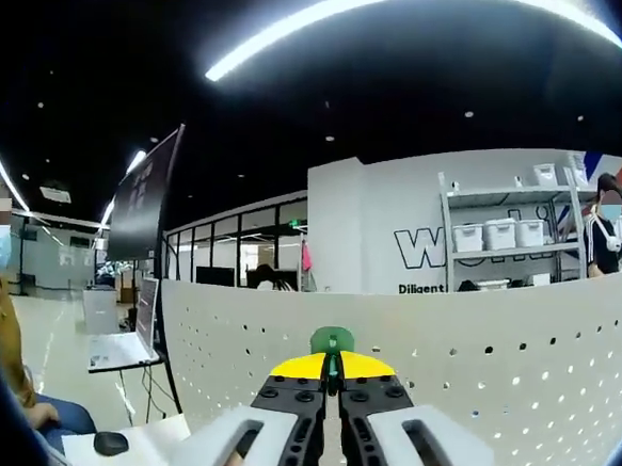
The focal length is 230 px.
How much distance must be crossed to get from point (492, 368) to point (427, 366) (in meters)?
0.047

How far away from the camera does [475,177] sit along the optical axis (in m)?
2.116

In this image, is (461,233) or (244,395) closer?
(244,395)

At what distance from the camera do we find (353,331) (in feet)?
0.474

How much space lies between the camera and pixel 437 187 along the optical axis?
2.352 meters

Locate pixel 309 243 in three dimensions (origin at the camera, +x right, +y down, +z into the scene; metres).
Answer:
(-0.013, 0.137, 2.904)

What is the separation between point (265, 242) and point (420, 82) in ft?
11.694

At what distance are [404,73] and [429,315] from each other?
2.103 m

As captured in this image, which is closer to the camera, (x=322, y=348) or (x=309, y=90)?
(x=322, y=348)

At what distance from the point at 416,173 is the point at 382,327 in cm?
280.9

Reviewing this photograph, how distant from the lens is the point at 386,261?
8.353 ft

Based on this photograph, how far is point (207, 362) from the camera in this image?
0.765 ft

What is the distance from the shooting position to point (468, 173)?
2.163 meters

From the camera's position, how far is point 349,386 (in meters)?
0.069

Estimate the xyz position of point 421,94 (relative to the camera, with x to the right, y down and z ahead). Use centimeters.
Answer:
(101.4, -134.9, 166.3)

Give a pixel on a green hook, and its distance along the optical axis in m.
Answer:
(332, 339), 0.115 m

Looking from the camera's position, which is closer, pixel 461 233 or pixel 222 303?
pixel 222 303

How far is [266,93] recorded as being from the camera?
72.72 inches
